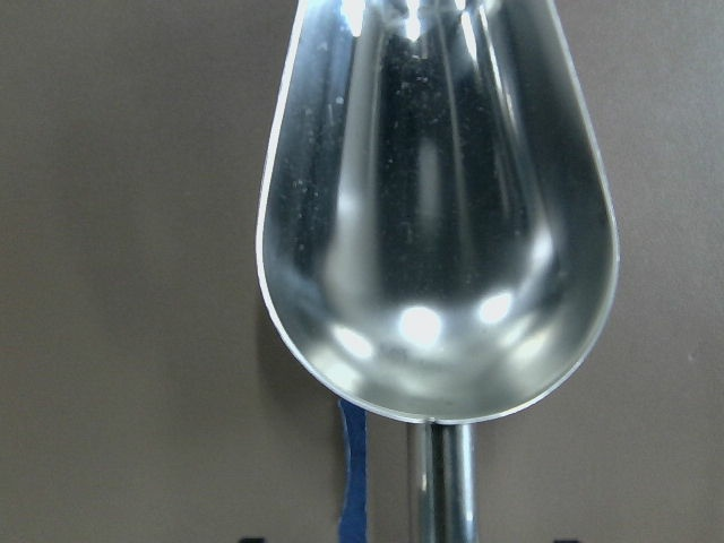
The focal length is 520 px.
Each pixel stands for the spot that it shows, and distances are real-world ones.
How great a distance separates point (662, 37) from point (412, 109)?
3.89 inches

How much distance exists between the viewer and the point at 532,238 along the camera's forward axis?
0.504 feet

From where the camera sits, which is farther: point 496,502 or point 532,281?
point 496,502

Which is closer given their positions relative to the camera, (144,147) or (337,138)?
(337,138)

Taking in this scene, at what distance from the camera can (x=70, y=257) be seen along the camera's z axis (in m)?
0.178

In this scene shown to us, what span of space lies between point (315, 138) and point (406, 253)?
43mm

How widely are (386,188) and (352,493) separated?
0.354ft

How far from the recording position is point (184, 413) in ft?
0.596

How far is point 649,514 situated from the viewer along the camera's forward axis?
190 mm

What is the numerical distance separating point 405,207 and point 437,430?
6.5cm

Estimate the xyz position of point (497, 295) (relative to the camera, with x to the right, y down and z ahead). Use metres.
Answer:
(0.038, 0.007, 0.149)

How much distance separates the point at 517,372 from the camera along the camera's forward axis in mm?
137

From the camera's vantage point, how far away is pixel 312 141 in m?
0.145

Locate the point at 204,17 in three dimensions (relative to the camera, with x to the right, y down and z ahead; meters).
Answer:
(-0.054, -0.086, 0.178)

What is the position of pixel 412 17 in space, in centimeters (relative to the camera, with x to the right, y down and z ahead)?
(1.6, -8.4, 17.4)

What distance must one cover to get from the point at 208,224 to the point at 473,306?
3.69 inches

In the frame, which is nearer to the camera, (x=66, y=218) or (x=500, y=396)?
(x=500, y=396)

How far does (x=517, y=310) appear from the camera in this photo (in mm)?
145

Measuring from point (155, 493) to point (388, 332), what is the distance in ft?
0.351

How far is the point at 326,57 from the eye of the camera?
0.510 feet

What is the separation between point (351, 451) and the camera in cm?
18.5
